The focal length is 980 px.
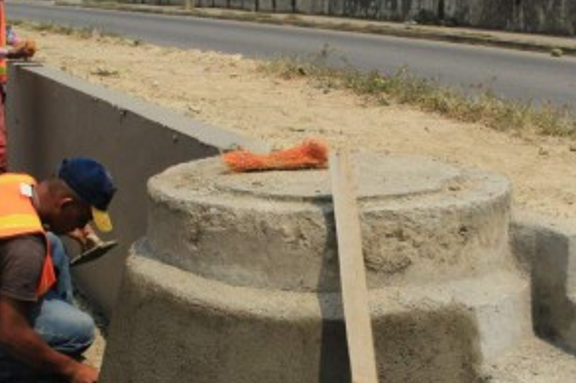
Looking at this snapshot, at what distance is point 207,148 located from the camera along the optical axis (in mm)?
4448

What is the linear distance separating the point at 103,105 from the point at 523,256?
10.6 ft

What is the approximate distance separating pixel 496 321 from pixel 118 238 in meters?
2.89

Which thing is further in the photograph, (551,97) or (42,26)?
(42,26)

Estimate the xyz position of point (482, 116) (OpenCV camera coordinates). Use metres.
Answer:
(1.39, -0.53, 7.01)

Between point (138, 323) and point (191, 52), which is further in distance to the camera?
point (191, 52)

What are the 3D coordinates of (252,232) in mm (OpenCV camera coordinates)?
(-113, 133, 3151)

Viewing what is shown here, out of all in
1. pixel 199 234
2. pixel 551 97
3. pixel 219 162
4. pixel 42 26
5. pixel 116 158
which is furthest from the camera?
pixel 42 26

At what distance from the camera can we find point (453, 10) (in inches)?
865

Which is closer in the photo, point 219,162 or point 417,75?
point 219,162

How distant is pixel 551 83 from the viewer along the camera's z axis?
1131 centimetres

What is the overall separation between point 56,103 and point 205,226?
4198mm

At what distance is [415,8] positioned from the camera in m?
23.5

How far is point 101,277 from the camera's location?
594 cm

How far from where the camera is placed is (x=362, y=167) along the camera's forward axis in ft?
12.7

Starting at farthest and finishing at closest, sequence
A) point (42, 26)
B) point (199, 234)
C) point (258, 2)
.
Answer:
point (258, 2), point (42, 26), point (199, 234)

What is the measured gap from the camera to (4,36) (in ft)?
22.9

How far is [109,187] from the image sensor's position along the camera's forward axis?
167 inches

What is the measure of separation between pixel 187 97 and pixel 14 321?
446 centimetres

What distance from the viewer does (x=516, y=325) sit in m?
3.31

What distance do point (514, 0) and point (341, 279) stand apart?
703 inches

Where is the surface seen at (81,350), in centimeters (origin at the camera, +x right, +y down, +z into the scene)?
(-98, 76, 466)

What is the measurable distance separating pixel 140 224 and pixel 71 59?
22.8ft
